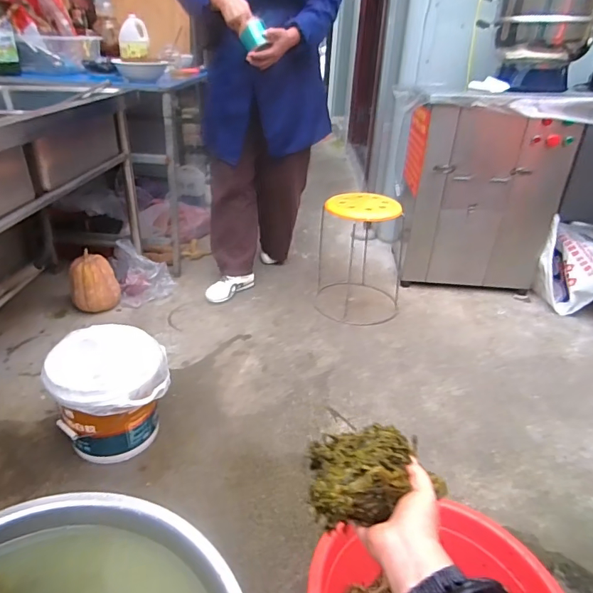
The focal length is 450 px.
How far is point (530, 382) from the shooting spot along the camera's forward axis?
56.81 inches

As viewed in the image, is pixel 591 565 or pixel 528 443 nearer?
pixel 591 565

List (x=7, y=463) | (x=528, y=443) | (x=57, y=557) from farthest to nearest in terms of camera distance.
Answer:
(x=528, y=443) → (x=7, y=463) → (x=57, y=557)

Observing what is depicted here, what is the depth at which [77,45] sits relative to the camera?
176.1cm

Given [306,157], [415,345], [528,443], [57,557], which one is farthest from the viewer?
[306,157]

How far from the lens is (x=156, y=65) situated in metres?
1.69

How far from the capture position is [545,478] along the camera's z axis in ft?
3.73

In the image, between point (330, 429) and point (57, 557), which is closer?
point (57, 557)

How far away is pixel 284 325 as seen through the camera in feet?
5.39

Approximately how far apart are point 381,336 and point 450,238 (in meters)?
0.53

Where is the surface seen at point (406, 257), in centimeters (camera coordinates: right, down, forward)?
(44.6, -15.8, 188.1)

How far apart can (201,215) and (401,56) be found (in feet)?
3.79

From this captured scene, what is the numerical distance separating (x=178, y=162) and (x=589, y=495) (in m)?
2.29

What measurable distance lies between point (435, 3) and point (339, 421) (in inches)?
67.02

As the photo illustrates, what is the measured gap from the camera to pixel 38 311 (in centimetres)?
164.1

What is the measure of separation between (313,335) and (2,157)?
1064mm

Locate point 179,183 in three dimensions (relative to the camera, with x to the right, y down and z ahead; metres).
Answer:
(-0.659, -0.631, 2.477)

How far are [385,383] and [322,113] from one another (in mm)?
968

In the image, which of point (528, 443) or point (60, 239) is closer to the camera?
point (528, 443)

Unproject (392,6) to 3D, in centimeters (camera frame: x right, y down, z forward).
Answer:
(41.3, -126.1, 198.1)

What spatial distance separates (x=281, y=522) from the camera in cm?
100.9

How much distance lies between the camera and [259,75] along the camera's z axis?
4.735ft

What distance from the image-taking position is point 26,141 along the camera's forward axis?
108.6 centimetres
